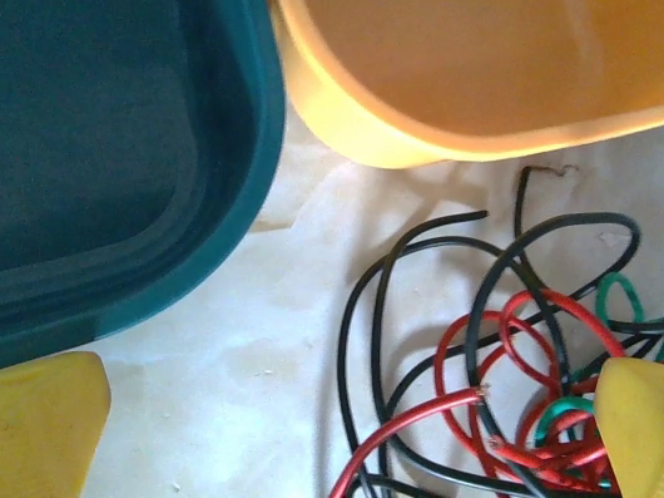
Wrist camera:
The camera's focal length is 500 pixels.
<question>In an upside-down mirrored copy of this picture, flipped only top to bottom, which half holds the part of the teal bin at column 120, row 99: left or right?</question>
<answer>left</answer>
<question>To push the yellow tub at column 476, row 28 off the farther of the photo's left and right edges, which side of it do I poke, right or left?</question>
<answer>right</answer>
